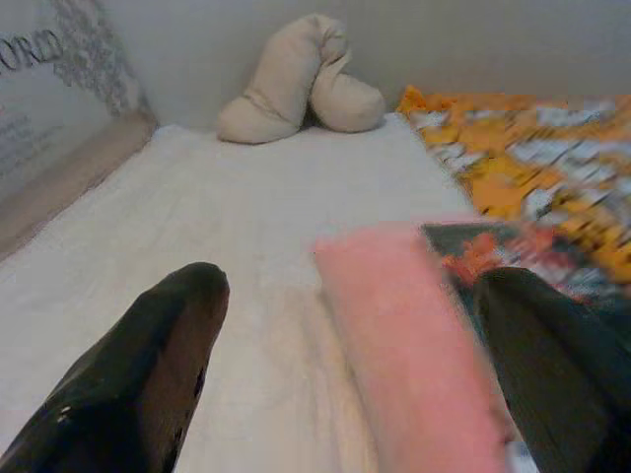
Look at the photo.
Measured from the camera, the farther of the spot at column 163, row 363 and the spot at column 595, row 130 is the spot at column 595, row 130.
Taking depth into account, the spot at column 384, row 296 and the spot at column 46, row 320 are 45 cm apart.
Relative to the camera, the spot at column 429, row 119 sits at a depth of 112 cm.
Between the spot at column 130, row 235 and the spot at column 384, row 296, the one more in the foreground is the spot at column 384, row 296.
The spot at column 163, row 363 lies at a distance from the spot at column 429, row 119 of about 116 cm.
Along the viewing axis, the spot at column 46, row 320 lies beyond the spot at column 483, row 265 by 20 cm.
